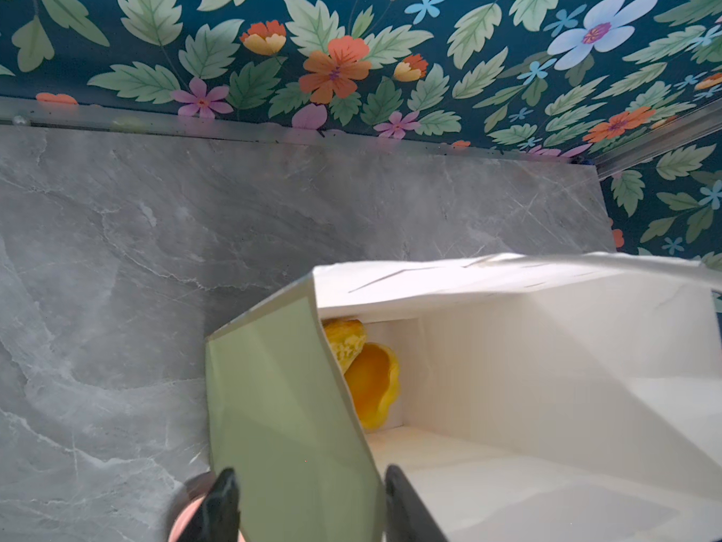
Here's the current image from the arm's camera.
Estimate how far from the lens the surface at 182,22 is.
About 275mm.

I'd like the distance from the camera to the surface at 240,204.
About 364mm.

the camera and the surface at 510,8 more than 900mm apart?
No.

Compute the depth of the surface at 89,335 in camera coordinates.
About 274mm.

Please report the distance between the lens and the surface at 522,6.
About 353mm.

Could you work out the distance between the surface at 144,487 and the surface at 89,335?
About 128mm.

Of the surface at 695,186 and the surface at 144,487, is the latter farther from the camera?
No.

